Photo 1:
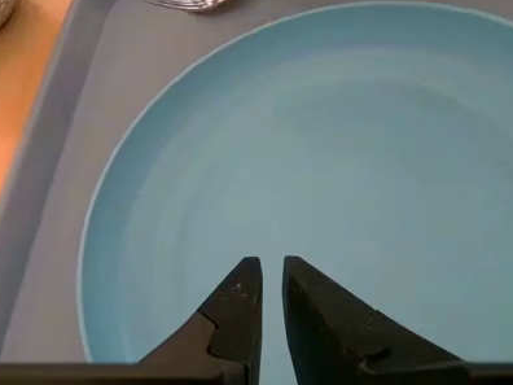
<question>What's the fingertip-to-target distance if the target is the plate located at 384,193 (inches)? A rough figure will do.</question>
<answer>That's about 5 inches.</answer>
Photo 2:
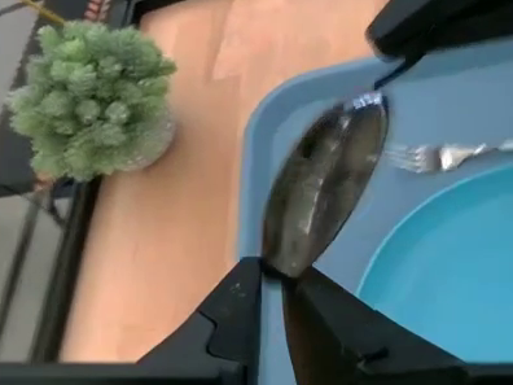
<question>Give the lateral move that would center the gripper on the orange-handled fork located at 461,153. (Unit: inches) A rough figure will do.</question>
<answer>6 inches right to line up with the orange-handled fork located at 461,153.</answer>
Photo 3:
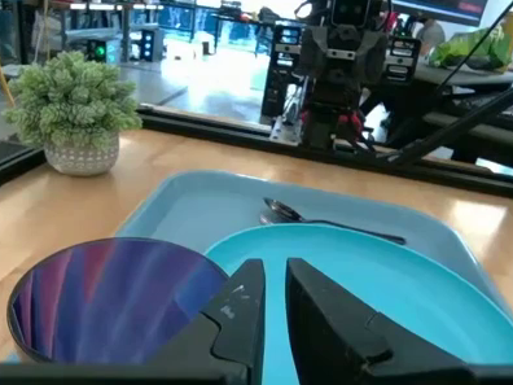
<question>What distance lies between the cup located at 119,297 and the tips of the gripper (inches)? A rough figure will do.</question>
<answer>It measures 4 inches.</answer>
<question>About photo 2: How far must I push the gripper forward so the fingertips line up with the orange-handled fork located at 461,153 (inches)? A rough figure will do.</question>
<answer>Estimated 8 inches.</answer>
